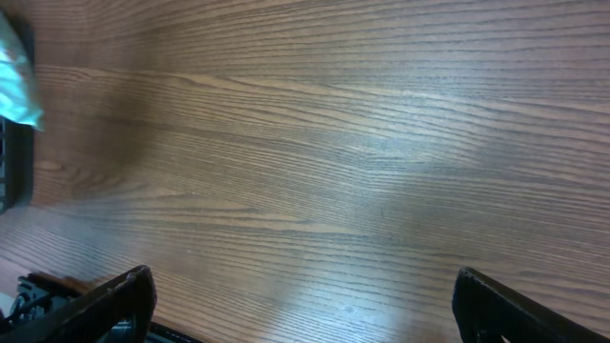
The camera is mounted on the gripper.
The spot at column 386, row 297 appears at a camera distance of 34.9cm.
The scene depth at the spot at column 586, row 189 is 28.9cm.
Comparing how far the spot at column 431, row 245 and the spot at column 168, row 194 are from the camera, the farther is the spot at column 168, row 194.
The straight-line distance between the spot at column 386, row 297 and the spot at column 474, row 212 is 13.4cm.
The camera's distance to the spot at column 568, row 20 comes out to 28.9cm.
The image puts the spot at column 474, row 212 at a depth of 31.9cm.
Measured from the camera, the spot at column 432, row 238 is 33.3cm away.
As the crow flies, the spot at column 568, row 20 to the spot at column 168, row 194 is 50.3cm.
